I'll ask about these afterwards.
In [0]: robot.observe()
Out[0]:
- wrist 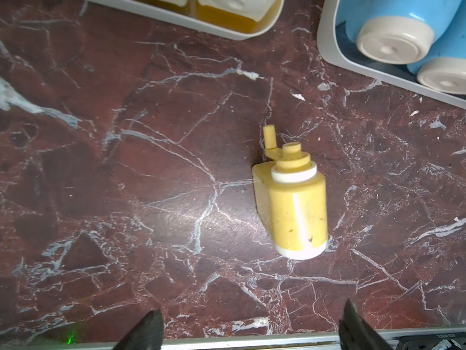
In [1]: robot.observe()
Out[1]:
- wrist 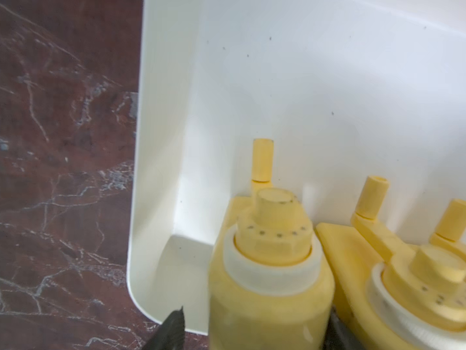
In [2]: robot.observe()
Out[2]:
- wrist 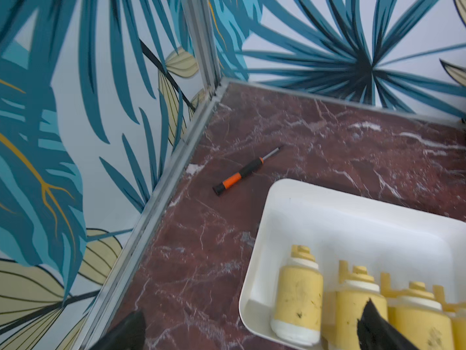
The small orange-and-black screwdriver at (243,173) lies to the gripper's left.
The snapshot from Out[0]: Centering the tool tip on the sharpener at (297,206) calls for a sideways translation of 3.4 cm right.
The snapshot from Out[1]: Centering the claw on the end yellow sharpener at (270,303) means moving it 0.6 cm right and 3.2 cm up.
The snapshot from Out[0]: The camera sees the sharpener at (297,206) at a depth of 16.0 cm.
